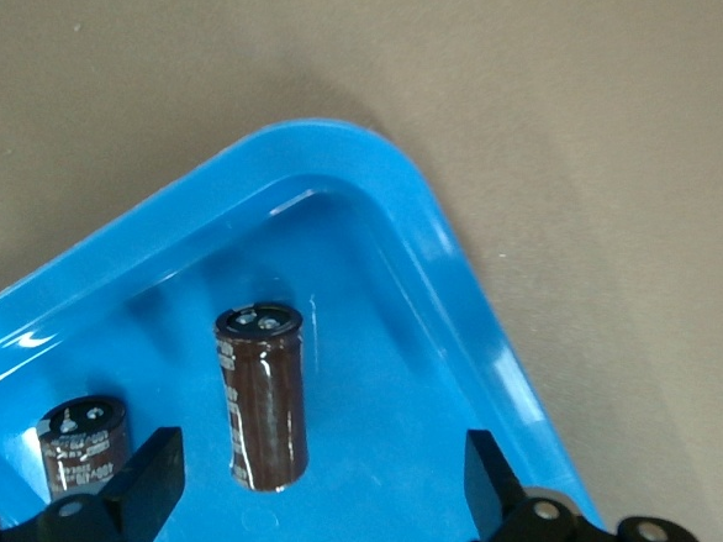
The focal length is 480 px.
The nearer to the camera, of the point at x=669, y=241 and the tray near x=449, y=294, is the tray near x=449, y=294.
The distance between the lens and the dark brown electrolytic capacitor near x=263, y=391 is 15.5cm.
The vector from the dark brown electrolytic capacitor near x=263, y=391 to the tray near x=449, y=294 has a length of 6.8cm.
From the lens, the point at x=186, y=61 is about 15.1cm away.
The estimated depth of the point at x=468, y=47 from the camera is 14.7cm.
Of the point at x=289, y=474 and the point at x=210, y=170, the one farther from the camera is the point at x=289, y=474.
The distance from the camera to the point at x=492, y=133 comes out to 15.5cm.
